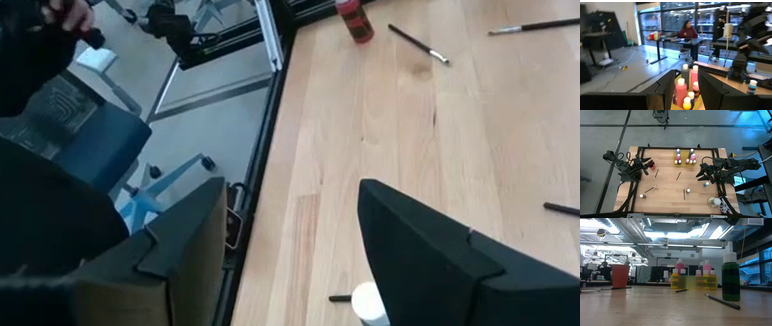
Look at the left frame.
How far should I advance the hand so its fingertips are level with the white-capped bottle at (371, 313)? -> 12 cm
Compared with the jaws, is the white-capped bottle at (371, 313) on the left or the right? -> right
